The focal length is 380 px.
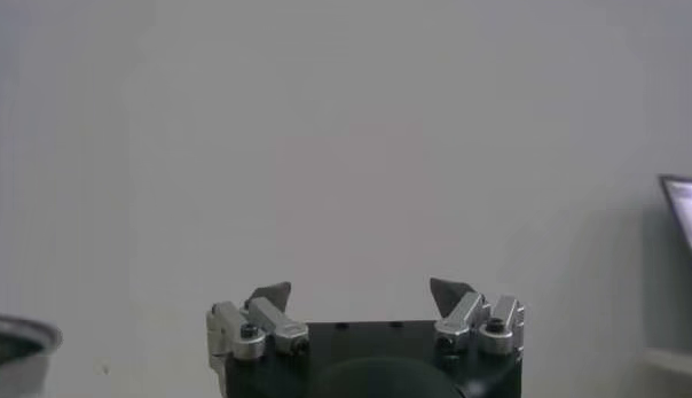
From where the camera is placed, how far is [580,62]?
637 millimetres

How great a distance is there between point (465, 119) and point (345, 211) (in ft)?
0.802

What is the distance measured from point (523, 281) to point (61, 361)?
2.134 feet

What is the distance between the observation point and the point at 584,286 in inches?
22.62

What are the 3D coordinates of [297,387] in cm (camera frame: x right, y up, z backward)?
(-1.6, -6.2, -12.2)

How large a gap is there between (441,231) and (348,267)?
0.496 feet

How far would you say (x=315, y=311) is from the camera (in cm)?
52.5

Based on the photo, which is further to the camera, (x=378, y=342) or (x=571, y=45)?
(x=571, y=45)

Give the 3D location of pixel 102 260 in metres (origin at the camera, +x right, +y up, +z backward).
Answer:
(-0.332, -0.085, -0.515)

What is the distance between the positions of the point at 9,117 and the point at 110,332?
1.106ft

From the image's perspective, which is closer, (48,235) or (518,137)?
(48,235)

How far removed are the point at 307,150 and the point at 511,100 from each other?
34.4cm

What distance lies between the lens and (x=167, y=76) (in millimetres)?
568

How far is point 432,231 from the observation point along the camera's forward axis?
1.856 feet

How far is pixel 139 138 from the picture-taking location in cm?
54.9

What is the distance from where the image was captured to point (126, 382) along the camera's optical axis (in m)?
0.484

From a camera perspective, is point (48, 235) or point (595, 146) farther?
point (595, 146)

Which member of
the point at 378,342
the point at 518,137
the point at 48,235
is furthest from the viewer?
the point at 518,137

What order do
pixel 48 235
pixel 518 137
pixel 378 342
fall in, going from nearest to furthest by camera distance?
pixel 378 342
pixel 48 235
pixel 518 137

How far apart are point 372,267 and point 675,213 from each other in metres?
0.475

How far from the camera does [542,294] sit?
566mm

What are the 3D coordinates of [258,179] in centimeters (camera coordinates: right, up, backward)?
(-12.7, 2.8, -55.2)

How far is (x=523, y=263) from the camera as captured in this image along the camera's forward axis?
1.875 feet
